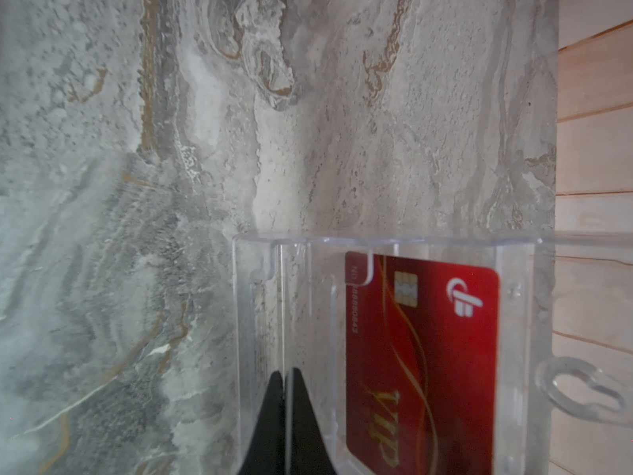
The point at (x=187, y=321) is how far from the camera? About 0.107 m.
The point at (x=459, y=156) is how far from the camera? About 0.201 m.
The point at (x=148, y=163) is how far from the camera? About 0.096 m.
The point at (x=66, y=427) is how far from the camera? About 0.087 m.
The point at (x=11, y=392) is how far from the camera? About 0.078 m.
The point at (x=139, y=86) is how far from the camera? About 0.093 m.
